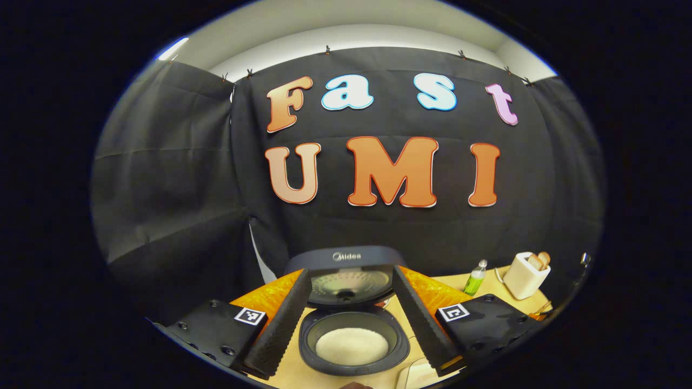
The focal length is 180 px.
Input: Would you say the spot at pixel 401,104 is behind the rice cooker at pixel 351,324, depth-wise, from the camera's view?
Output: yep
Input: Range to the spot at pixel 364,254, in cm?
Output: around 22.9 centimetres
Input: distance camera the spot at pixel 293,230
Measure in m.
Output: around 0.872 metres
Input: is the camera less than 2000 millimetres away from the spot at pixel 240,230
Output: yep
